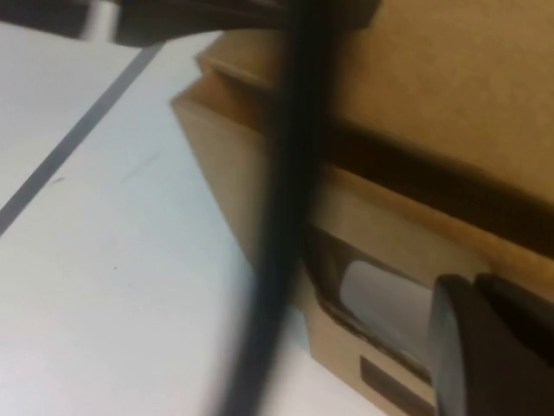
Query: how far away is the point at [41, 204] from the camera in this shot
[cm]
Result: I'd say 60.3 cm.
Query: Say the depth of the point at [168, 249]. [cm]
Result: That's 51.7 cm.
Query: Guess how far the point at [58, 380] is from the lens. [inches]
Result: Approximately 18.1 in.
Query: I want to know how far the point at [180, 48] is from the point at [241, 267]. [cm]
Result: About 36.8 cm apart.
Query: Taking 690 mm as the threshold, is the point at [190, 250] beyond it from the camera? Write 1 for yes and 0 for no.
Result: 0
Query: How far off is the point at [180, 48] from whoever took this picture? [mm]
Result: About 707 mm.
